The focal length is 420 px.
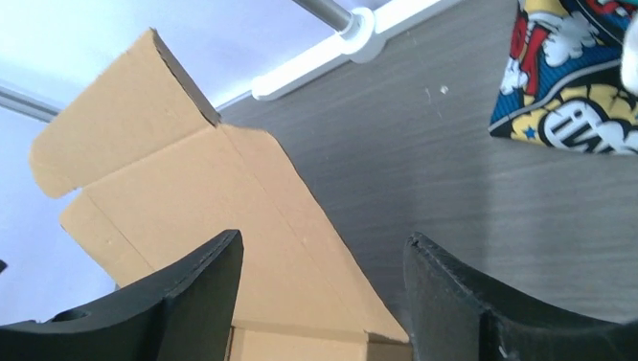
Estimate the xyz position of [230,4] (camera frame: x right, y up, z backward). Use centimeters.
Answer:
(-10.8, 21.5, -51.1)

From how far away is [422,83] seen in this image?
0.413m

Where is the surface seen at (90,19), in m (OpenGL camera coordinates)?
(-0.311, 0.220, -0.572)

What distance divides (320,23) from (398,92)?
0.521 feet

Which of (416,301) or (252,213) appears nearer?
(416,301)

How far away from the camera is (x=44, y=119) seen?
843mm

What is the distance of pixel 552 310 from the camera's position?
76 millimetres

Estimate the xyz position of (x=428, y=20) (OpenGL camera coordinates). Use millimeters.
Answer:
(115, 167, -432)

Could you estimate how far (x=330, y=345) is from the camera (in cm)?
39.3

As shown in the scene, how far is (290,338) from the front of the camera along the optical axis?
1.423 ft

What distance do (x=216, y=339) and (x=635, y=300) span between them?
25.4 cm

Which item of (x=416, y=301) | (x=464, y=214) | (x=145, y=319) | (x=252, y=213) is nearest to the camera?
(x=145, y=319)

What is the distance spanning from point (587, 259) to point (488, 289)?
227mm

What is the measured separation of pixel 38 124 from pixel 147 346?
0.948m

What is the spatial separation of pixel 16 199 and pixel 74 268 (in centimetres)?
17.2

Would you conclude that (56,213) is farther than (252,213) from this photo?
Yes

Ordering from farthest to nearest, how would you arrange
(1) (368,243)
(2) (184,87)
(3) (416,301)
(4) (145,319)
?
(1) (368,243) → (2) (184,87) → (3) (416,301) → (4) (145,319)

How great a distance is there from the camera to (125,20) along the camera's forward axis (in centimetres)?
56.5

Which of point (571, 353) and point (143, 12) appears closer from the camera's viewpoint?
point (571, 353)

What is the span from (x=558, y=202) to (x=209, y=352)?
269mm

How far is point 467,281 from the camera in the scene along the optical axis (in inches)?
3.67

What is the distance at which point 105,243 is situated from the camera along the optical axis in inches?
16.21

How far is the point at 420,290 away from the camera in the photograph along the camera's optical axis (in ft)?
0.397
